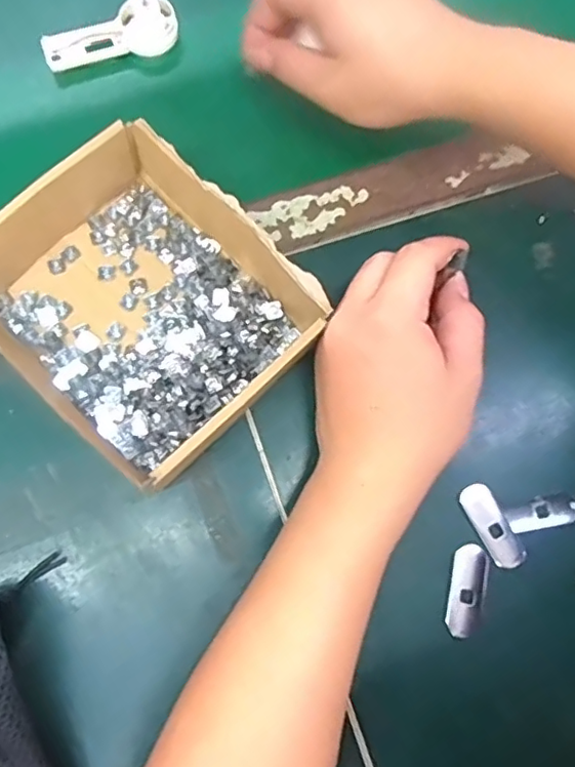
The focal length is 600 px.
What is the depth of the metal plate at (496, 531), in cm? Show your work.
Edge pixels: (468, 486), (516, 567)
Real size ≈ 5.5 cm
Size in the image = √((516 - 468)² + (567 - 486)²) = 94 px
Distance from the camera = focal length × real size / size in the image = 600 × 5.5 / 94 = 35.1 cm
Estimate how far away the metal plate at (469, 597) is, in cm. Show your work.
Edge pixels: (473, 543), (459, 639)
Real size ≈ 5.6 cm
Size in the image = √((473 - 459)² + (639 - 543)²) = 97 px
Distance from the camera = focal length × real size / size in the image = 600 × 5.6 / 97 = 34.6 cm
